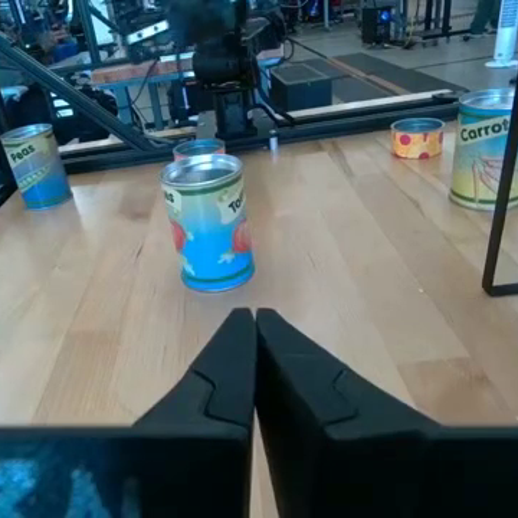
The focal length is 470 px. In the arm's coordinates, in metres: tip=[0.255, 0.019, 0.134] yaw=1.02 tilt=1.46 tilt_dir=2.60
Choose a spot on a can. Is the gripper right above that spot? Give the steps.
Can: pixel (203, 179)
Where the gripper would land: below the image
Error right in the image ≈ -0.022 m
Error up in the image ≈ 0.267 m
Image right, in the arm's axes = (cos(yaw), sin(yaw)) = (cos(1.02), sin(1.02)) = (0.523, 0.852)
Image up, in the arm's axes = (-sin(yaw), cos(yaw)) = (-0.852, 0.523)
Move = error right · image right + error up · image up = -0.022 · (0.523, 0.852) + 0.267 · (-0.852, 0.523) = (-0.239, 0.121) m
New position = tip + move = (0.255, 0.019) + (-0.239, 0.121) = (0.016, 0.140) m
Distance to move = √((-0.239)² + 0.121²) = 0.268 m
Lined up (within 0.02 m)? 0.268 ≥ 0.02, so no
